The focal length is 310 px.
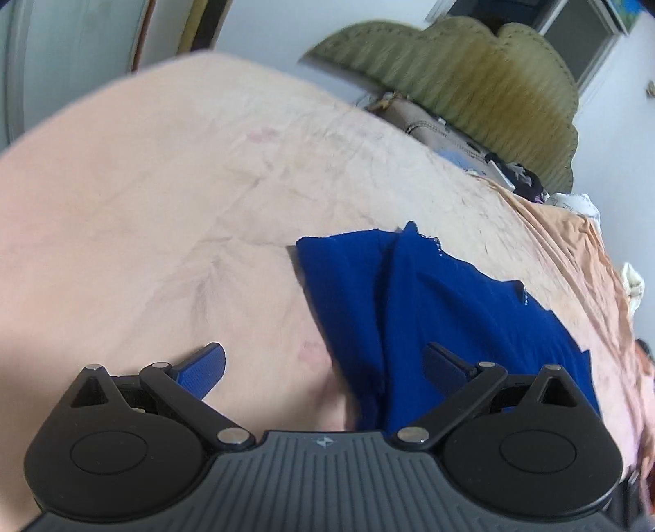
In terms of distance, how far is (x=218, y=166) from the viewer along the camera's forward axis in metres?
0.252

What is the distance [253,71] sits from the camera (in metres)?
0.478

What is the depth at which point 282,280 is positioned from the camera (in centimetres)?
20.8

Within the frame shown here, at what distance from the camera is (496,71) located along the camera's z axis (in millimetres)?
1108

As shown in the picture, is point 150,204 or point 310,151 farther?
point 310,151

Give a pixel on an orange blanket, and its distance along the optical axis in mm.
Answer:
[574,253], 686 mm

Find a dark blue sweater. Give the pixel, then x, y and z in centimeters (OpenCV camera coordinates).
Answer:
[451,319], at (10.7, 4.0, 23.8)

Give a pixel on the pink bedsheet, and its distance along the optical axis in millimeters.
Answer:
[164, 212], 194 millimeters

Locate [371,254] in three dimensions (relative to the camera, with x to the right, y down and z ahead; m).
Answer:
(0.042, -0.015, 0.263)

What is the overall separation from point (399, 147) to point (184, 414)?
0.566 meters

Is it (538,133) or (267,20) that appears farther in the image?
(538,133)

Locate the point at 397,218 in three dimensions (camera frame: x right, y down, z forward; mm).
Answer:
(85, -61, 341)

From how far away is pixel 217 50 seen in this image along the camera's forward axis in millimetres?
1001

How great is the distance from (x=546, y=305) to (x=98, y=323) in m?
0.583

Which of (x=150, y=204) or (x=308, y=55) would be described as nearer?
(x=150, y=204)

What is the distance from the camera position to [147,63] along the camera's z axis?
0.963 metres

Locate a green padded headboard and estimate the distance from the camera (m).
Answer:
(471, 82), 1.173 m

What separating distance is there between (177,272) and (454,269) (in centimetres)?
28.1

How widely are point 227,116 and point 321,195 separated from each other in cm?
15.7

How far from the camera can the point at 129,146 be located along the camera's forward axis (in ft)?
0.708

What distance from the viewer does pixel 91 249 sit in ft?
0.489
